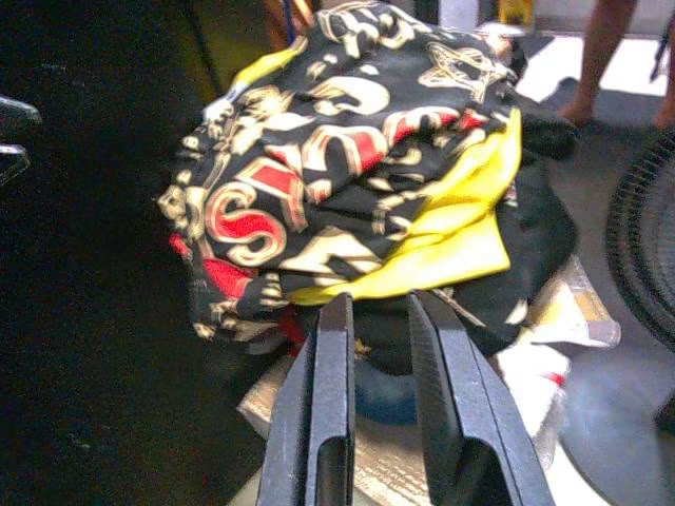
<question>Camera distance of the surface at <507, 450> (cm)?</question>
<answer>6.4 centimeters.</answer>
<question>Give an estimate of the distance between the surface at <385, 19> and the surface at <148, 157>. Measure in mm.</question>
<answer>271 millimeters.</answer>
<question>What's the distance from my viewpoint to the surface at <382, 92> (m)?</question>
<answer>0.324 meters.</answer>
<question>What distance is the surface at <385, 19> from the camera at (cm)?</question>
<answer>35.3 centimeters.</answer>
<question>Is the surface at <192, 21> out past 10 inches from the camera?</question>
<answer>Yes.</answer>
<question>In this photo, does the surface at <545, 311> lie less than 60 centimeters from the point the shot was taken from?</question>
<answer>Yes.</answer>
